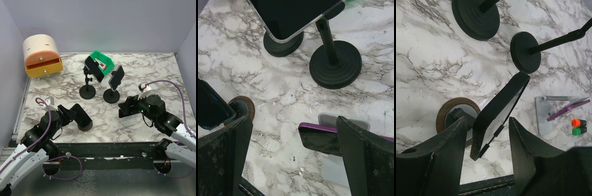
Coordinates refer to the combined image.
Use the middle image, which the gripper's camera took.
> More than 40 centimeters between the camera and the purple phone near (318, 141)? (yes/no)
no
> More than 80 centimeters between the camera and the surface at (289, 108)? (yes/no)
no
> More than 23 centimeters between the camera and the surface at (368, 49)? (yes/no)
yes
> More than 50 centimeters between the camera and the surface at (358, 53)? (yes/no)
no
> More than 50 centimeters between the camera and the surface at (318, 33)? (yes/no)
no
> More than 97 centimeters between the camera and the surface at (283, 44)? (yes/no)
no
